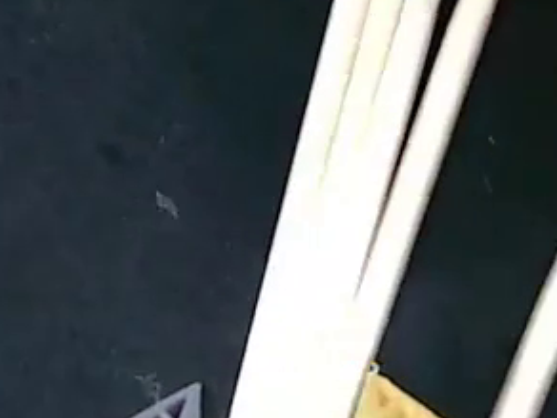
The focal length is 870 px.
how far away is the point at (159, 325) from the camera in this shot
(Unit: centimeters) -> 15.7 cm
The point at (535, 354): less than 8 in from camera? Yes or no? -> Yes
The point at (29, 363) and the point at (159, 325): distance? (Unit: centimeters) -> 2.6 cm
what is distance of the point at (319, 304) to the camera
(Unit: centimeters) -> 15.2 cm
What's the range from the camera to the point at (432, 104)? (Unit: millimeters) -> 146 mm
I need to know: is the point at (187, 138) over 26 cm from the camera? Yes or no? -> No
